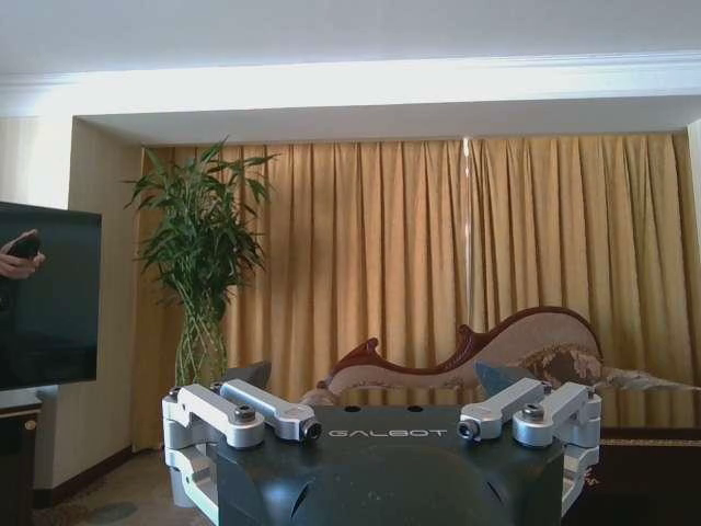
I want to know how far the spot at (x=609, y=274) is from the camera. It's roughly 3.19m from the lens.
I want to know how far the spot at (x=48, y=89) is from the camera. It's roughly 2.63m from the lens.
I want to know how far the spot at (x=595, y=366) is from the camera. It's roughly 2.28m from the lens.
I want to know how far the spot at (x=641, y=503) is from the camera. It's roughly 1.00m from the lens.
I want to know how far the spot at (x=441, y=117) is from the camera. It's roughly 2.76m from the lens.
